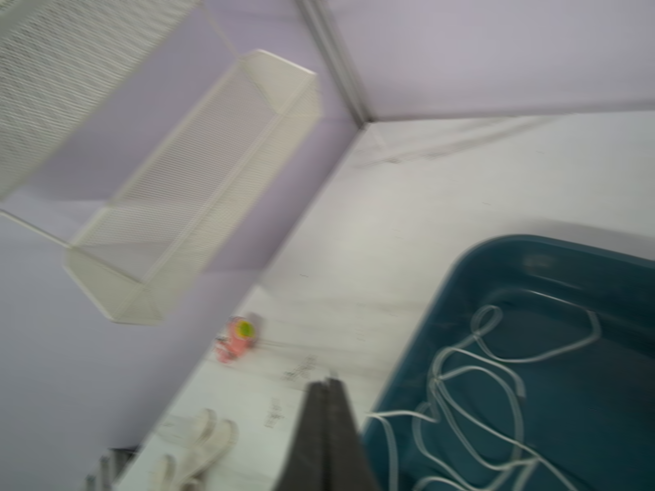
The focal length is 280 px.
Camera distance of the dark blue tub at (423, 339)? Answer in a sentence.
Seen from the camera, the dark blue tub at (423, 339) lies at a depth of 8.7 inches.
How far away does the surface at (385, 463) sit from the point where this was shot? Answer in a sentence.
Measured from the camera, the surface at (385, 463) is 8.7 inches away.
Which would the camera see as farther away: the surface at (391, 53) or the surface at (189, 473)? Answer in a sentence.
Between the surface at (391, 53) and the surface at (189, 473), the greater distance from the camera belongs to the surface at (391, 53).
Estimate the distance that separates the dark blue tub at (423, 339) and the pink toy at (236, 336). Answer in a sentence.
The dark blue tub at (423, 339) and the pink toy at (236, 336) sit about 10.3 inches from each other.
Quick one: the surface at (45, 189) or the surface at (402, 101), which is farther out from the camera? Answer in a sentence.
Between the surface at (402, 101) and the surface at (45, 189), the one lying at greater depth is the surface at (402, 101).
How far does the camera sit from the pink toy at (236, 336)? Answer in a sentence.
Measured from the camera, the pink toy at (236, 336) is 15.1 inches away.
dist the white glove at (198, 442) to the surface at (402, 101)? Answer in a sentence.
The actual distance between the white glove at (198, 442) and the surface at (402, 101) is close to 23.2 inches.
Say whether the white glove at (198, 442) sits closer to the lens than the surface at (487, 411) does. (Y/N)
N
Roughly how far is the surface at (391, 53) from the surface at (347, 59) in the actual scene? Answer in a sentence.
The straight-line distance between the surface at (391, 53) and the surface at (347, 59) is 3.6 inches.
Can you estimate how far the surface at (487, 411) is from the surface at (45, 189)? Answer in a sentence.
The actual distance between the surface at (45, 189) and the surface at (487, 411) is close to 19.2 inches.
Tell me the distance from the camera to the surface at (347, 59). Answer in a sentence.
In camera coordinates, the surface at (347, 59) has a depth of 19.7 inches.
